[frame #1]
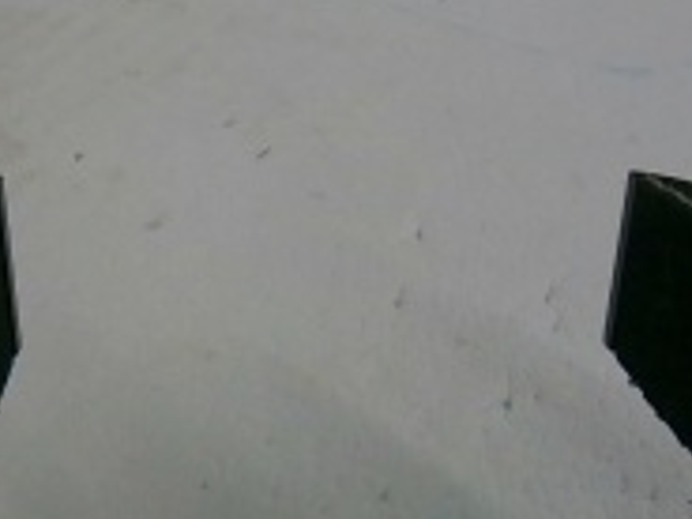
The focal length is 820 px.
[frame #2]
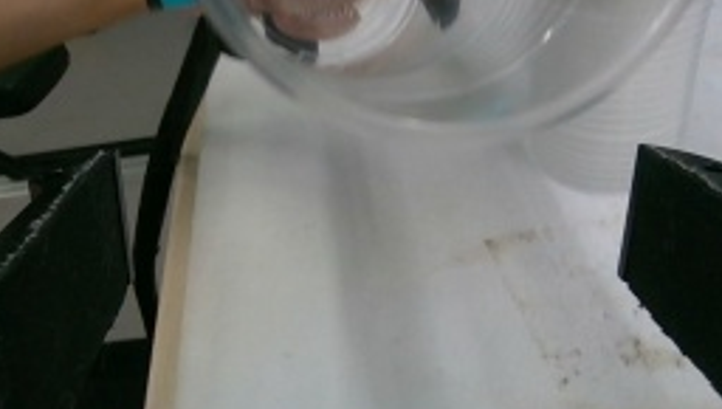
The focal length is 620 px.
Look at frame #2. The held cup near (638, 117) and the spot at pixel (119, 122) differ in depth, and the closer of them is the held cup near (638, 117).
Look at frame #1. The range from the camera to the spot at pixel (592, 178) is 7 inches.
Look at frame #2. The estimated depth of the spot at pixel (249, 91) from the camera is 16 inches.
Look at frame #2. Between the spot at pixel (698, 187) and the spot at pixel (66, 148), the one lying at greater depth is the spot at pixel (66, 148).
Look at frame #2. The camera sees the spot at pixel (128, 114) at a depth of 71 inches.
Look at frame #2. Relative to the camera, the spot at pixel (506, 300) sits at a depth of 10 inches.
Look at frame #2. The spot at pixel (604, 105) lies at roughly 11 inches from the camera.
